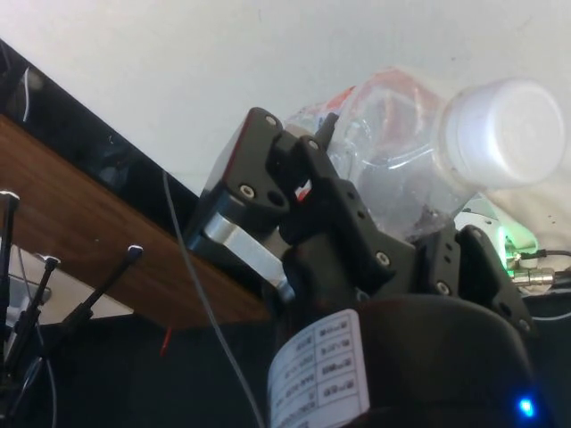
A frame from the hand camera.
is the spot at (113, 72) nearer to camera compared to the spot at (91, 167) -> yes
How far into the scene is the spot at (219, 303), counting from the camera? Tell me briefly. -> Around 130.7 centimetres.
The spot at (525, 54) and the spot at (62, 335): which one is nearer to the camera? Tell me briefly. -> The spot at (525, 54) is nearer.
